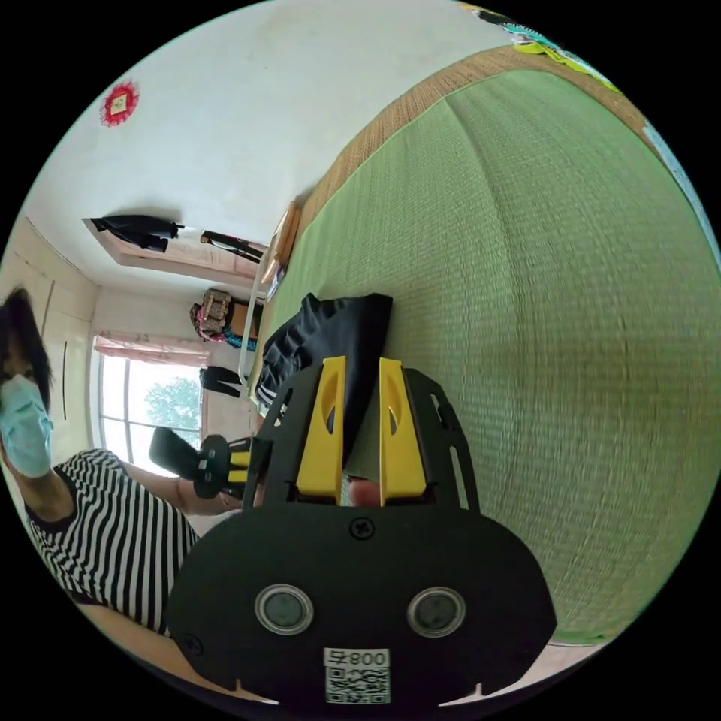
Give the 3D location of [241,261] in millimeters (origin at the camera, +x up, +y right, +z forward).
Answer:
(960, -1124, 1604)

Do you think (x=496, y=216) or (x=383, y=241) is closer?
(x=496, y=216)

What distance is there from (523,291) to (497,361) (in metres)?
0.06

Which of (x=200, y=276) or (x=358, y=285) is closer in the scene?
(x=358, y=285)

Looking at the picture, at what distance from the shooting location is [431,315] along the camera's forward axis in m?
0.19

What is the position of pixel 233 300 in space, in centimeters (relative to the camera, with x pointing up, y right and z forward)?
(81.4, -159.2, 222.2)

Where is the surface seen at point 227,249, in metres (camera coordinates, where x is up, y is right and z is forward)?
(0.833, -0.972, 1.185)

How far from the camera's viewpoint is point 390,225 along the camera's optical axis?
265mm

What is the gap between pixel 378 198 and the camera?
0.998 ft

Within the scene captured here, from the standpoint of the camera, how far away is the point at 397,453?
71 mm

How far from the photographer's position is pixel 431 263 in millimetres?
201

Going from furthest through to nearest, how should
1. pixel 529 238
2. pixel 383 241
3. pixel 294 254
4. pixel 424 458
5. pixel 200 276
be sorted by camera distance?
pixel 200 276 > pixel 294 254 > pixel 383 241 > pixel 529 238 > pixel 424 458

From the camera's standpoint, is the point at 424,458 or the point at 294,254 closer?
the point at 424,458

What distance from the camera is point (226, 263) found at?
5.343ft

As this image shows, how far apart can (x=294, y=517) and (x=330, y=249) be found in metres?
0.51

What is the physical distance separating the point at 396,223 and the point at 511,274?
0.630ft

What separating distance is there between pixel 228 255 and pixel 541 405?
2140 mm

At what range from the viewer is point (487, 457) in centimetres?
13.1

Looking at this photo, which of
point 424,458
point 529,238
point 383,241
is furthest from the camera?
point 383,241

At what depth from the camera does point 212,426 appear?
8.679 ft

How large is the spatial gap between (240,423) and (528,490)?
11.628 ft

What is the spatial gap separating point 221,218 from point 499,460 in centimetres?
152.6

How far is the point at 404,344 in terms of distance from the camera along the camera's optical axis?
8.62 inches
